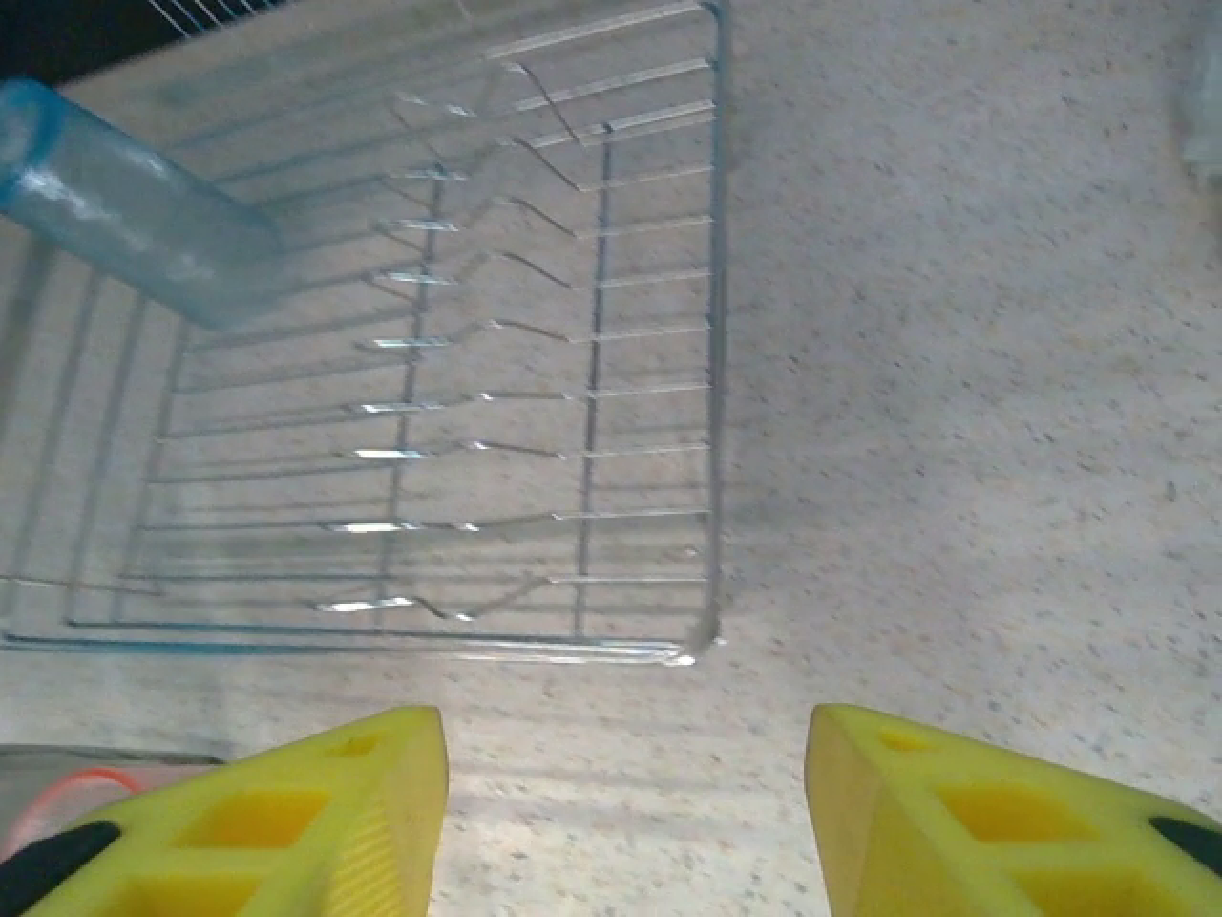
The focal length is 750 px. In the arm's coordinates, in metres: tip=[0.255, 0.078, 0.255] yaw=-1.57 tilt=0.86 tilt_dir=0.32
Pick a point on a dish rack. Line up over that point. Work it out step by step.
Dish rack: pixel (455, 453)
Spot straight below the gripper: (824, 735)
Error right in the image ~ -0.185 m
Error up in the image ~ 0.148 m
Image right, in the arm's axes = (cos(yaw), sin(yaw)) = (cos(-1.57), sin(-1.57)) = (0.001, -1.000)
Image up, in the arm's axes = (-sin(yaw), cos(yaw)) = (1.000, 0.001)
Move = error right * image right + error up * image up = -0.185 * (0.001, -1.000) + 0.148 * (1.000, 0.001) = (0.148, 0.185) m
Target = tip + move = (0.255, 0.078) + (0.148, 0.185) = (0.403, 0.263) m
Distance to move = sqrt(0.148**2 + 0.185**2) = 0.237 m
Lined up to begin with (within 0.02 m)? 0.237 >= 0.02, so no
